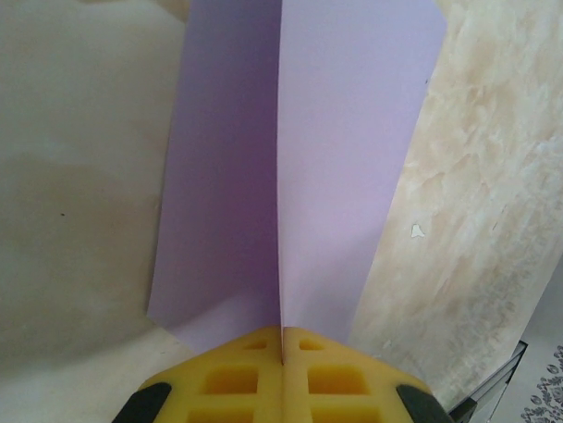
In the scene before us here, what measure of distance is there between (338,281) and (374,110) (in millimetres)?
68

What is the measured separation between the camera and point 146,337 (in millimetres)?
98

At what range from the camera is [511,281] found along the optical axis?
1.158 ft

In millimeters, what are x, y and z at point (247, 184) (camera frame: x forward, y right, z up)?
(99, -9, 7)

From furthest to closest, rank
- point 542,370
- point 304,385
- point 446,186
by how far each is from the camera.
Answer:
point 542,370 > point 446,186 > point 304,385

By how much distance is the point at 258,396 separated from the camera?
0.198 ft

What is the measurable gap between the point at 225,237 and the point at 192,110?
3.6 cm

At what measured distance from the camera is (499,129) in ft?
0.65

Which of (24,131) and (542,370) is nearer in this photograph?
(24,131)

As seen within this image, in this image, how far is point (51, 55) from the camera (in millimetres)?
63

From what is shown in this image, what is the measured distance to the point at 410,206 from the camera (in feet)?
0.54

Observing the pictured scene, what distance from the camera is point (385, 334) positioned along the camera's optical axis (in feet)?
0.66

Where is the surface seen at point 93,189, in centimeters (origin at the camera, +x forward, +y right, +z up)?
(7.6, -3.9, 0.5)

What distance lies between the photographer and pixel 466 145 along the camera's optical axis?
0.18 m

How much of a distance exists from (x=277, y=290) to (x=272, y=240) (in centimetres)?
2.1

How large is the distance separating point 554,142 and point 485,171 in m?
0.12

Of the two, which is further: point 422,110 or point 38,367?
point 422,110
